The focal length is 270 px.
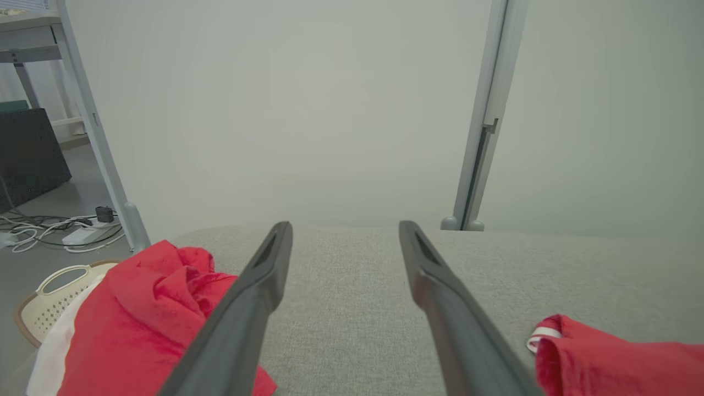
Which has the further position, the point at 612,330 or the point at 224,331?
the point at 612,330

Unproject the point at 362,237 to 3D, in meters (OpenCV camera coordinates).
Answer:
(0.015, 0.044, 0.416)

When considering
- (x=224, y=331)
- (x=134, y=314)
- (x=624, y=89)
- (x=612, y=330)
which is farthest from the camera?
(x=624, y=89)

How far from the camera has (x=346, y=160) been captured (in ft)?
2.340

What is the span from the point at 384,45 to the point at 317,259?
50.3 centimetres

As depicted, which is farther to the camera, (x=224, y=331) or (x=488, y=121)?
(x=488, y=121)

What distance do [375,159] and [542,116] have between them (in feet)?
1.302

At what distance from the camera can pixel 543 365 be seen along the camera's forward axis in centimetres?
18.5

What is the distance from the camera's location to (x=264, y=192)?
0.776m

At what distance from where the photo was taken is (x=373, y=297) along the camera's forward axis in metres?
0.289

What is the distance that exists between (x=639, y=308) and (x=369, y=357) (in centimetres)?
28.9

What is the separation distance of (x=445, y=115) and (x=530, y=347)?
544mm

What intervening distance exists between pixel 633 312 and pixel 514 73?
20.29 inches

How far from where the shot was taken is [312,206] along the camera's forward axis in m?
0.782

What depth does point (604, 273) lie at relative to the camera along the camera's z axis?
1.061ft

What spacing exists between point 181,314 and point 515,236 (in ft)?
1.477

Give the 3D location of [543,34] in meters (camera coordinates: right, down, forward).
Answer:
(0.395, -0.361, 0.542)

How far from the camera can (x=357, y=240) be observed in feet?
1.332

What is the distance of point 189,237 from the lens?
1.468 ft

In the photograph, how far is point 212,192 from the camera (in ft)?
2.596

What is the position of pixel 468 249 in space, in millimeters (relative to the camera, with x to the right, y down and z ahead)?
(164, 57, 381)

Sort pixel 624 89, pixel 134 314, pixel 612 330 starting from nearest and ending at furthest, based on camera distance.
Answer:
pixel 134 314
pixel 612 330
pixel 624 89

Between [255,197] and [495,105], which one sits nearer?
[495,105]
